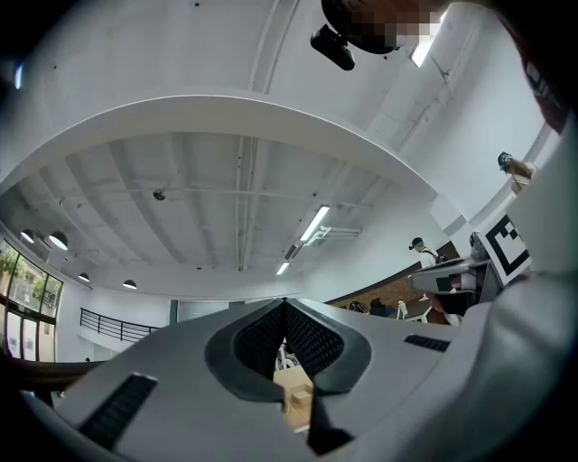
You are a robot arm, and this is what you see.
What's the camera depth reading for the point at column 178, row 195? Reply in plain English. Answer: It's 2.13 meters away.
Is the point at column 302, row 260 or is the point at column 288, row 276 the farther one from the camera? Reply in plain English. Answer: The point at column 288, row 276 sits farther back.
Checking: how far is the point at column 209, row 143 from my camera right now? Reply in plain English. Answer: It's roughly 1.61 meters from the lens.
Is the point at column 256, row 123 at a shallower depth than the point at column 375, row 221? Answer: yes
Please estimate how far the point at column 200, row 206 lies from the point at column 302, row 260. Reply in plain English. Answer: They're about 3.61 meters apart.
The point at column 200, row 206: more than 2 meters from the lens or not? Answer: yes
How far apart, point to point, are the point at column 256, row 123 and the point at column 375, row 221? Reply in plain English. Answer: Around 3.08 meters, point to point.
